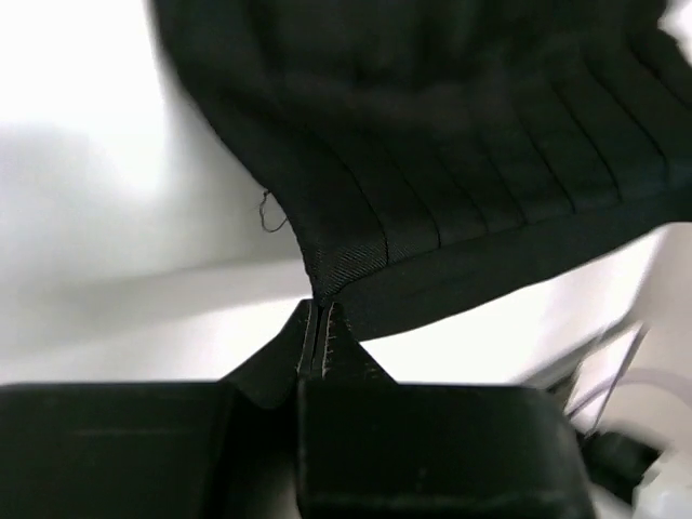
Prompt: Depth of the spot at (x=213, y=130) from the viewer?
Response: Approximately 187 millimeters

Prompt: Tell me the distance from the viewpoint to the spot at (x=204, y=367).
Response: Approximately 244 millimeters

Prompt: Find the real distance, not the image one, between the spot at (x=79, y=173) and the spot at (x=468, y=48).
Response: Approximately 221 millimeters

